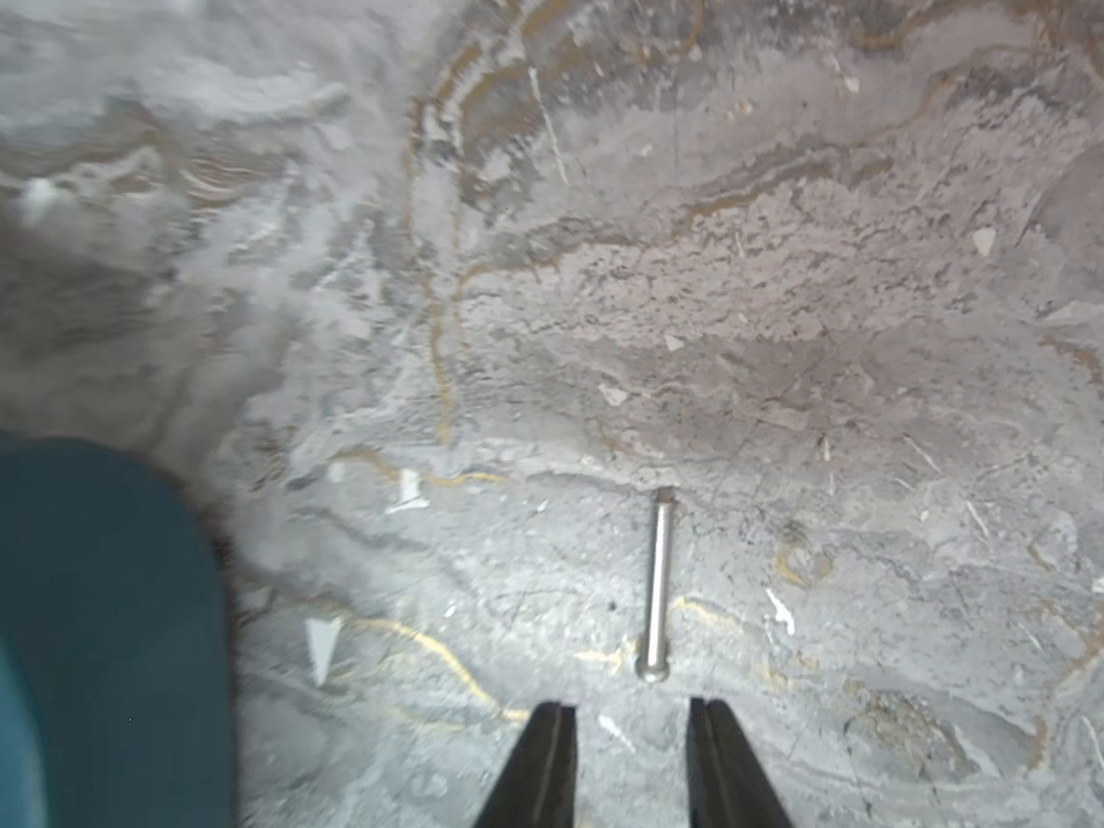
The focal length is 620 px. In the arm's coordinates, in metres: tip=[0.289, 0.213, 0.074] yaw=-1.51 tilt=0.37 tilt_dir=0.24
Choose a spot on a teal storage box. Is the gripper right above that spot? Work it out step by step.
Teal storage box: at (20, 661)
Going straight down, the gripper lands at: (663, 566)
Gap right in the image ≈ -0.105 m
Gap up in the image ≈ 0.005 m (measured parallel to the ground, though from here the point appears below the landing spot)
Image right, in the arm's axes = (cos(yaw), sin(yaw)) = (cos(-1.51), sin(-1.51)) = (0.061, -0.998)
Image up, in the arm's axes = (-sin(yaw), cos(yaw)) = (0.998, 0.061)
Move = gap right × image right + gap up × image up = -0.105 × (0.061, -0.998) + 0.005 × (0.998, 0.061) = (-0.001, 0.105) m
Target = tip + move = (0.289, 0.213) + (-0.001, 0.105) = (0.288, 0.318) m
Distance to move = √((-0.001)² + 0.105²) = 0.105 m
Lined up (within 0.02 m)? 0.105 ≥ 0.02, so no
